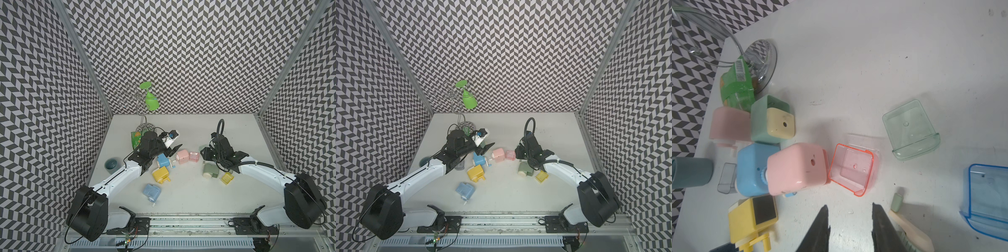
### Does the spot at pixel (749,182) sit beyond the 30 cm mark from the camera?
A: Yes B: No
B

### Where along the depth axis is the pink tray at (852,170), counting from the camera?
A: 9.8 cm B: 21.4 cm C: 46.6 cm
B

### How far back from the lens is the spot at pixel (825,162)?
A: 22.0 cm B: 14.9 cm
A

